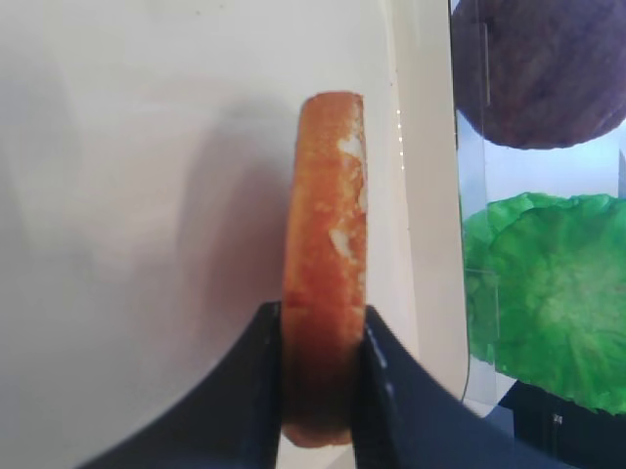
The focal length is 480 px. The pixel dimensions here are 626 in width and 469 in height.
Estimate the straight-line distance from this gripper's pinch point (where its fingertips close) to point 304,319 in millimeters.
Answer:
25

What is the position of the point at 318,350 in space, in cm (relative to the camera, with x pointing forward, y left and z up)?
(9.8, -0.1, -2.8)

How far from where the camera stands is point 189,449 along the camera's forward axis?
6.1 cm

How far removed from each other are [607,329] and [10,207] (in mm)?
275

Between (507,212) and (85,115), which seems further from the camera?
(507,212)

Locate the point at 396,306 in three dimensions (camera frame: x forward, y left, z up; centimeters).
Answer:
(24.4, -4.2, -4.8)

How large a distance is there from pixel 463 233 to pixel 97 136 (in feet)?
0.577

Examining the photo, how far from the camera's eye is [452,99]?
0.726 ft

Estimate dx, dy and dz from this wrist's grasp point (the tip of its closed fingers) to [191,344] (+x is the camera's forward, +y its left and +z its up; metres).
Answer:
(0.033, 0.040, -0.014)

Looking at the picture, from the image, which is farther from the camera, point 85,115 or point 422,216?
point 422,216

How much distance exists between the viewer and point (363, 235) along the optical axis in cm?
10.1

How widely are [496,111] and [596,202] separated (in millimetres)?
68

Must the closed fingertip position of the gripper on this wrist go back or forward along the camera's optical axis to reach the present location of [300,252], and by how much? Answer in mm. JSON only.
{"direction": "back", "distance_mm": 21}

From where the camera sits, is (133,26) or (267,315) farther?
(133,26)

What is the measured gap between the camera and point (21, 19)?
0.115 metres

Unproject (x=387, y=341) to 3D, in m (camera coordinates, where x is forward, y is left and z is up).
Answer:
(0.096, -0.015, -0.026)

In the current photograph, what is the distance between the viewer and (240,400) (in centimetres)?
7.5

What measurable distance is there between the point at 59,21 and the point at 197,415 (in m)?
0.104

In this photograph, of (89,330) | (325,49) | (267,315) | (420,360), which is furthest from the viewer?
(420,360)

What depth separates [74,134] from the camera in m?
0.126

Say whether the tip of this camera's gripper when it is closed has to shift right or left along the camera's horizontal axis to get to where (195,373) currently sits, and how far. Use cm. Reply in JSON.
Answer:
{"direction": "left", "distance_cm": 4.0}

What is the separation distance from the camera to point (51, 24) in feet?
0.394

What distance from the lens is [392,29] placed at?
219 millimetres

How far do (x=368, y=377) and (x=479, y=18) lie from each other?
7.89 inches

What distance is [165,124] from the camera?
0.143 meters

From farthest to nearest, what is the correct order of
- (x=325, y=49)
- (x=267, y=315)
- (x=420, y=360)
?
(x=420, y=360), (x=325, y=49), (x=267, y=315)
